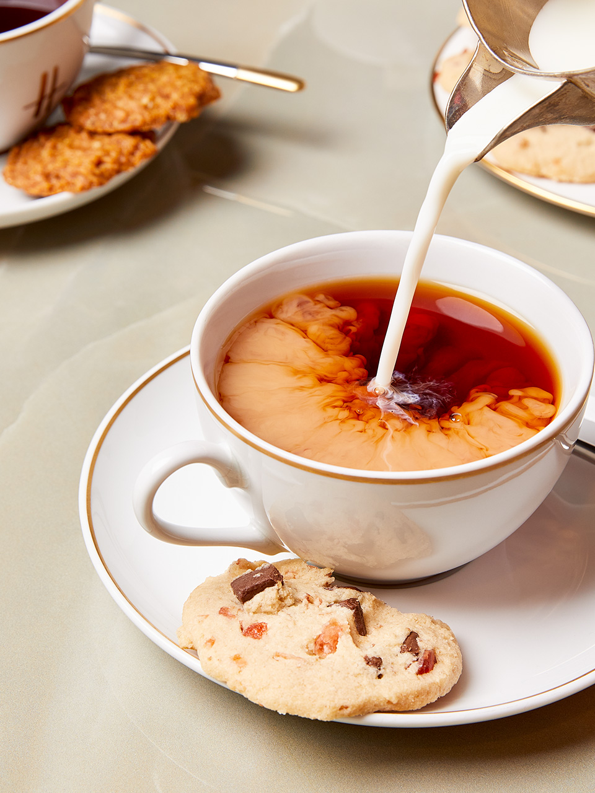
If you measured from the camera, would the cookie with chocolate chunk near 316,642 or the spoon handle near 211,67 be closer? cookie with chocolate chunk
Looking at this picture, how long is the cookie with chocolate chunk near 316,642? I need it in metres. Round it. 0.06
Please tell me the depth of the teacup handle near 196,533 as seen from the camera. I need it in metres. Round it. 0.27
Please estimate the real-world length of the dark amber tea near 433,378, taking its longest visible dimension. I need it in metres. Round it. 0.09
